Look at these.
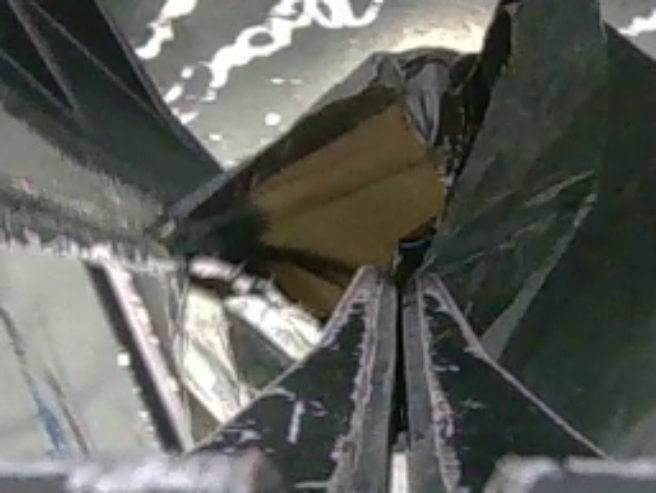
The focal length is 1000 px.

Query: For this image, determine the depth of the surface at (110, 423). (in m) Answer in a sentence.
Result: Looking through the camera, the surface at (110, 423) is about 0.467 m away.
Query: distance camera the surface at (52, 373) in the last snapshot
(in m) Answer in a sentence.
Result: Relative to the camera, the surface at (52, 373) in the last snapshot sits at a depth of 0.483 m.
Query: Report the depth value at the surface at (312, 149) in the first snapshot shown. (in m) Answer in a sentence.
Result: The distance between the lens and the surface at (312, 149) in the first snapshot shown is 0.152 m.
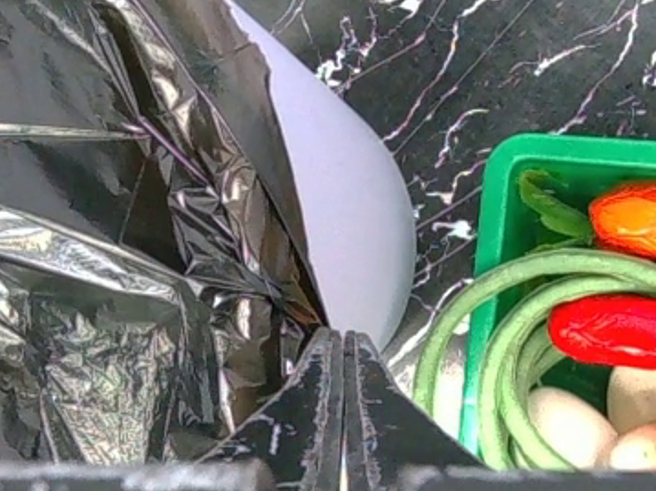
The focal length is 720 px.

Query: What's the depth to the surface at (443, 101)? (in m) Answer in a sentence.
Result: In camera coordinates, the surface at (443, 101) has a depth of 0.387 m.
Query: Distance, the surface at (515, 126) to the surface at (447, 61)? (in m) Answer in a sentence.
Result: As the crow flies, the surface at (515, 126) to the surface at (447, 61) is 0.052 m.
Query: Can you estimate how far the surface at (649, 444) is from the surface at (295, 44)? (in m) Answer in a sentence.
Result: The 3D distance between the surface at (295, 44) and the surface at (649, 444) comes to 0.278 m.
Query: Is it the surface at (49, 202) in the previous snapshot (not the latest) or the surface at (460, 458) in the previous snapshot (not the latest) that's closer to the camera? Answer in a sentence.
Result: Between the surface at (460, 458) in the previous snapshot (not the latest) and the surface at (49, 202) in the previous snapshot (not the latest), the nearer to the camera turns out to be the surface at (460, 458) in the previous snapshot (not the latest).
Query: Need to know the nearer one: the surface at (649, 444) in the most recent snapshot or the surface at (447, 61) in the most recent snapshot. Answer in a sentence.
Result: Of the surface at (649, 444) in the most recent snapshot and the surface at (447, 61) in the most recent snapshot, nearest the camera position is the surface at (649, 444) in the most recent snapshot.
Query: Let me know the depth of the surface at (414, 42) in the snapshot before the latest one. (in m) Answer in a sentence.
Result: The surface at (414, 42) in the snapshot before the latest one lies at roughly 0.354 m from the camera.
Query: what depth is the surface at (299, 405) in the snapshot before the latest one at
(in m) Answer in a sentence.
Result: The surface at (299, 405) in the snapshot before the latest one has a depth from the camera of 0.095 m.
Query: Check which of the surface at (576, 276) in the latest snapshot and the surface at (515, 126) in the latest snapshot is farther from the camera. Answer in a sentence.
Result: Of the surface at (576, 276) in the latest snapshot and the surface at (515, 126) in the latest snapshot, the one farther from the camera is the surface at (515, 126) in the latest snapshot.
